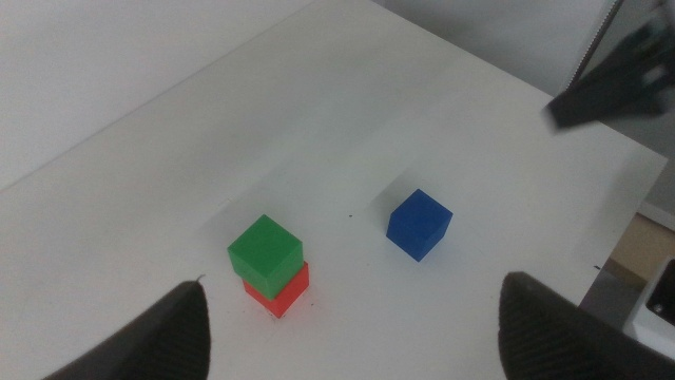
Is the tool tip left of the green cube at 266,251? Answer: No.
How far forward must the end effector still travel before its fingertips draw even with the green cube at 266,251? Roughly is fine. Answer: 0.29 meters.
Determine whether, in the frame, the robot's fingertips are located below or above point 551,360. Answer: Above.
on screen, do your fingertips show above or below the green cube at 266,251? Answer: Below.
